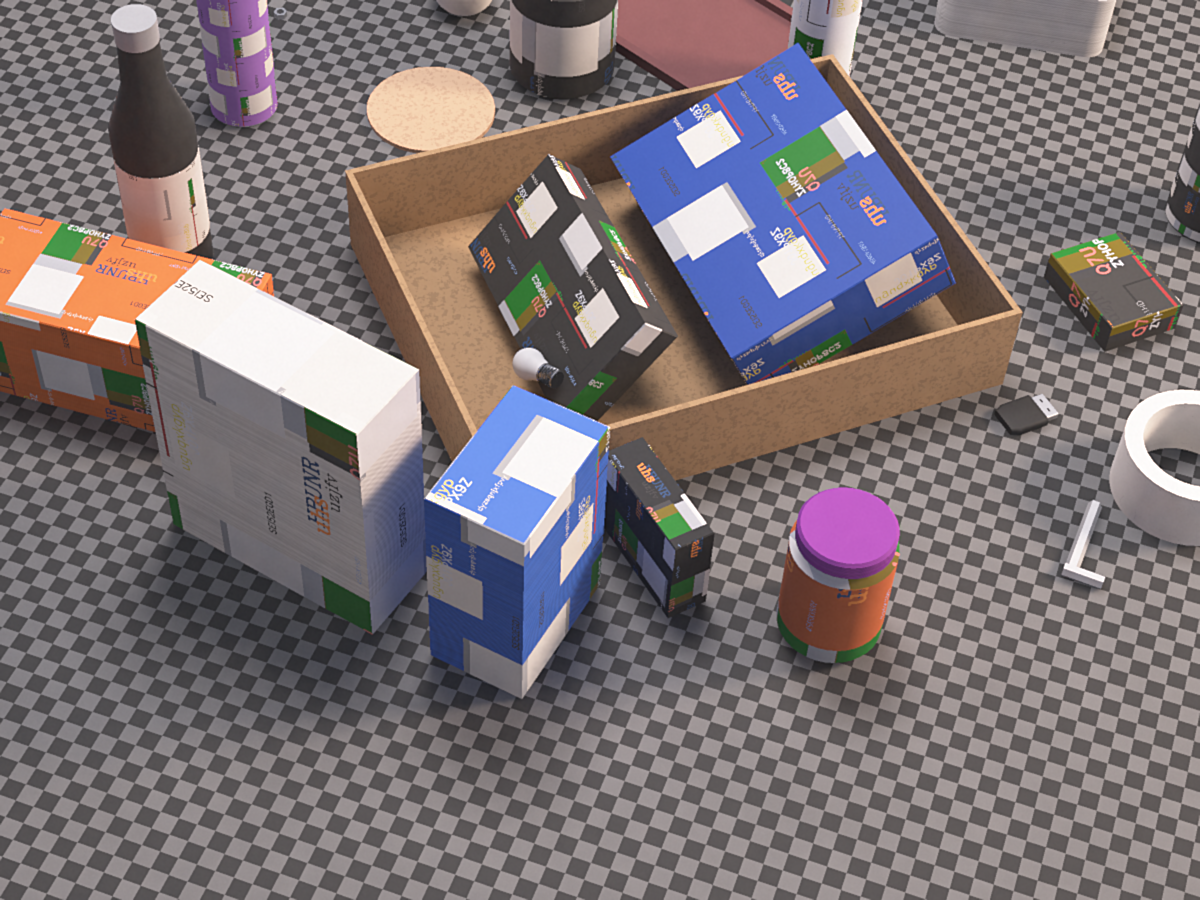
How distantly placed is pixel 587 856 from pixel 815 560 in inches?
8.94

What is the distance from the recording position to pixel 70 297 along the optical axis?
4.645ft

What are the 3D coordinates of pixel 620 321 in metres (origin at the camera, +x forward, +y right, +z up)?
(1.422, 0.014, 0.088)

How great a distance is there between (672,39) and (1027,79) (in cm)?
29.9

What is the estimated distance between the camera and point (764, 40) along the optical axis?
175.6 centimetres

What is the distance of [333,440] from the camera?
1.22 meters

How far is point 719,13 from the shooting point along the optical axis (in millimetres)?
1777

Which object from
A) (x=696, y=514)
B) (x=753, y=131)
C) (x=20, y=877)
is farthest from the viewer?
(x=753, y=131)

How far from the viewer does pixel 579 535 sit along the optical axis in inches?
50.93

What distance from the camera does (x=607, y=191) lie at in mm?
1628

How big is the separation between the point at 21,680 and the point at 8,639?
34 mm

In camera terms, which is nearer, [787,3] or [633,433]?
[633,433]

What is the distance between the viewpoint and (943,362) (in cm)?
146.5

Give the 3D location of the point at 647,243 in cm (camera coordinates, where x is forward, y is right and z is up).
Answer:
(159.2, 3.6, 15.8)

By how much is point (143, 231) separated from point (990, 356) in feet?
2.01

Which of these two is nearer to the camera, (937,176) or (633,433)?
(633,433)

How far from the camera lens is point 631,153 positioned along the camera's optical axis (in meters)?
1.57
